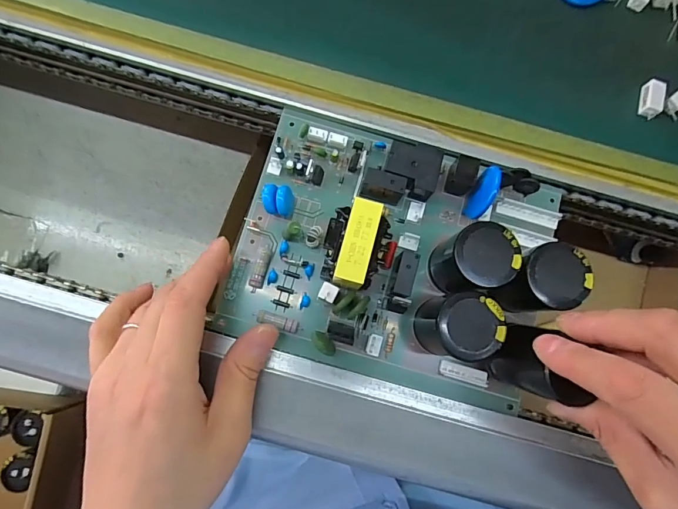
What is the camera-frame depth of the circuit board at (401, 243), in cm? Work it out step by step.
Opposite edges: (219, 299), (592, 402)
True size parallel to the image plane ~ 21.4 cm
Size in the image = sqrt((592 - 219)**2 + (402 - 299)**2) = 387 px
Focal length ~ 420 px
Depth = focal length * true size / size in the image = 420 * 21.4 / 387 = 23.2 cm
